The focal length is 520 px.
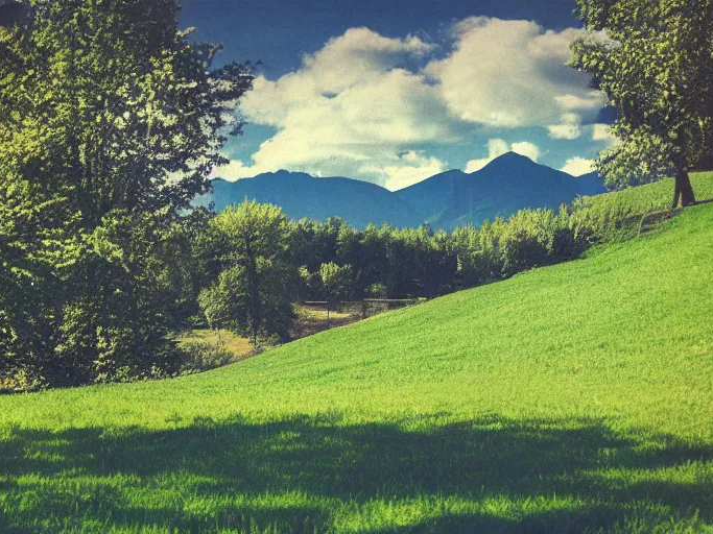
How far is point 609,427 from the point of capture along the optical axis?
907 centimetres

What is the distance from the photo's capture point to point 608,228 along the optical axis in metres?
45.1

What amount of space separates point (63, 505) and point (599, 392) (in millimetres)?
12519

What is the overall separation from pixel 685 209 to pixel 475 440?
37.1 metres

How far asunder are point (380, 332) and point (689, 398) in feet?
87.1

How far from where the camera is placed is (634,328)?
21519 millimetres

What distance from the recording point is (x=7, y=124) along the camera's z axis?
69.8 feet

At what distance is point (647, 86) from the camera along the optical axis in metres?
15.8

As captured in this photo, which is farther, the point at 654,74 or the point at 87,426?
the point at 654,74

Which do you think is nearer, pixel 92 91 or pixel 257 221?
pixel 92 91

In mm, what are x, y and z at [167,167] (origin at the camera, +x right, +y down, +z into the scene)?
(-8428, -4442, 23125)

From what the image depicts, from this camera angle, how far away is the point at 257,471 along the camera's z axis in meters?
6.56

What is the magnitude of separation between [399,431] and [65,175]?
20.0 m

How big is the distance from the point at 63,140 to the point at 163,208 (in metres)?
4.68

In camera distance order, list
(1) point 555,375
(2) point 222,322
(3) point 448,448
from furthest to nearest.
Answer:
(2) point 222,322
(1) point 555,375
(3) point 448,448

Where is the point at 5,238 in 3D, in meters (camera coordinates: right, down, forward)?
(-14.34, -1.17, 21.10)

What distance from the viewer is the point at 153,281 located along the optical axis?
86.4 ft

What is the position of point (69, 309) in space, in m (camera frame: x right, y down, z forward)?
(-13.78, 2.03, 24.81)

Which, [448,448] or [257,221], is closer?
[448,448]

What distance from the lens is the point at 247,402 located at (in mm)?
14050

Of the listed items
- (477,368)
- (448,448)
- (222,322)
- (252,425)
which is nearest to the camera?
(448,448)

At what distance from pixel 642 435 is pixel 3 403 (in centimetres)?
1534

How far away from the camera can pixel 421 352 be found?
1077 inches
